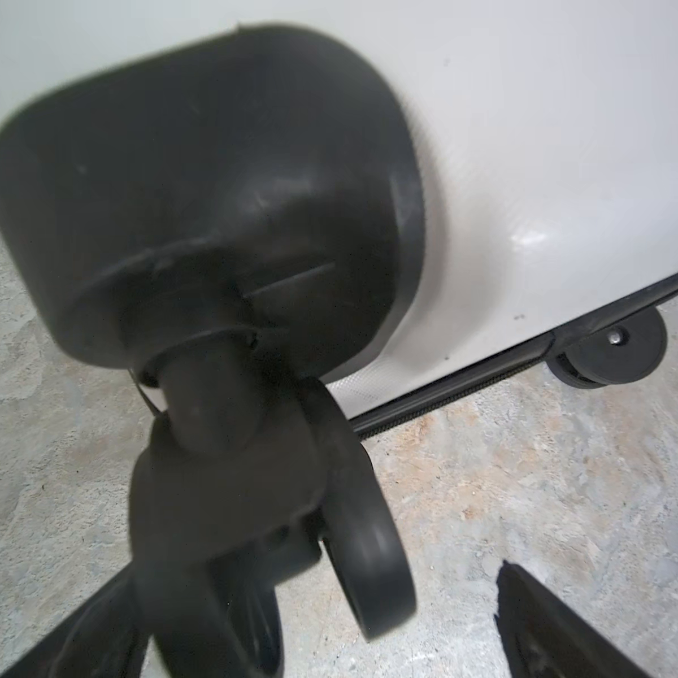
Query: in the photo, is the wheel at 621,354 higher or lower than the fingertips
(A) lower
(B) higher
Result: (B) higher
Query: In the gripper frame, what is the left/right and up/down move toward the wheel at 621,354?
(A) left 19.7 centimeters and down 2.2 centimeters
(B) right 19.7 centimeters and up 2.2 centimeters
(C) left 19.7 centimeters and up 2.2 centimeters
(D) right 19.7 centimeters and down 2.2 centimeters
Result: (D) right 19.7 centimeters and down 2.2 centimeters
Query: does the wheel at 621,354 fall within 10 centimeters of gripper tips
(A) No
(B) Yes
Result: (A) No
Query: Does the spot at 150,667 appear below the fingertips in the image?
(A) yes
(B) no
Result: (A) yes
